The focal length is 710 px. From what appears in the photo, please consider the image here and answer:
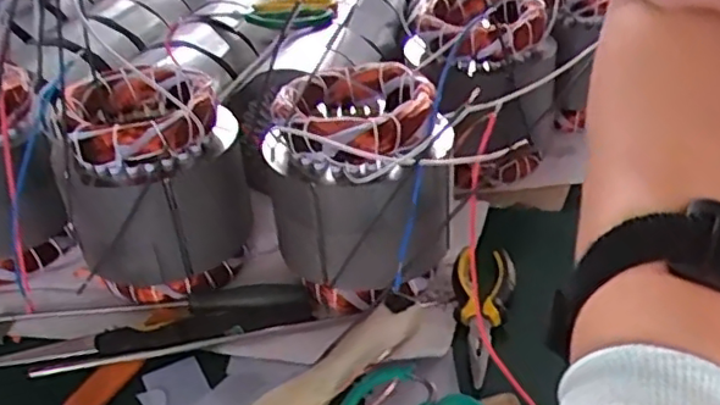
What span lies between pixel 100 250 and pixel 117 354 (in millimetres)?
85

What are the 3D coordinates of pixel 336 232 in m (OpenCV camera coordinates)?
(-0.019, 0.023, 0.552)

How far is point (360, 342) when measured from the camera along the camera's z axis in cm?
53.1

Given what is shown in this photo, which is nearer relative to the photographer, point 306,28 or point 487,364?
point 487,364

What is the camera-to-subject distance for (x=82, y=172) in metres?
0.58

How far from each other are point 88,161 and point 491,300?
1.127ft

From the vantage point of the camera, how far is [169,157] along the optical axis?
0.56 m

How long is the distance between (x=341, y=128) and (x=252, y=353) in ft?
0.67

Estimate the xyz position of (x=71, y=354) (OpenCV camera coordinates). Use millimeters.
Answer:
(-231, 122, 568)

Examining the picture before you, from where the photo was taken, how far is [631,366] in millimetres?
185

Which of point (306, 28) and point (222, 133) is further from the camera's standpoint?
point (306, 28)

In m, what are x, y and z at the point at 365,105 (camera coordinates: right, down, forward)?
(0.005, -0.084, 0.616)

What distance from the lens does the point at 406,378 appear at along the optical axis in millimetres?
505

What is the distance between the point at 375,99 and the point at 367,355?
0.717ft

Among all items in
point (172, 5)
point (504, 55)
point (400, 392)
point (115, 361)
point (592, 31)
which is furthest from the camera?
point (172, 5)

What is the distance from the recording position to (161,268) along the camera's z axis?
59.9 cm

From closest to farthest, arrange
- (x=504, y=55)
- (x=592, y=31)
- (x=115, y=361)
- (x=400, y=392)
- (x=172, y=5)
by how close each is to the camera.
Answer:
(x=400, y=392)
(x=115, y=361)
(x=504, y=55)
(x=592, y=31)
(x=172, y=5)

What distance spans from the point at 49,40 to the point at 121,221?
1.182ft

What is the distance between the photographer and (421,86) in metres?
0.56

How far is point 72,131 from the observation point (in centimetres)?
55.8

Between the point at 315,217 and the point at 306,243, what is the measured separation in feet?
0.11

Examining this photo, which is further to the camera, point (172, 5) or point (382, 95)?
point (172, 5)

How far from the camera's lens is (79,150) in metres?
0.56
